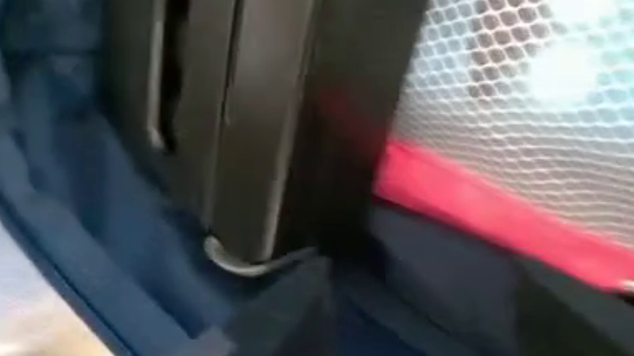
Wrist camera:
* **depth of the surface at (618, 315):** 72 mm
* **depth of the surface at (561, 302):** 79 mm
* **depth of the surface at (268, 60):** 133 mm
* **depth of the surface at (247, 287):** 159 mm
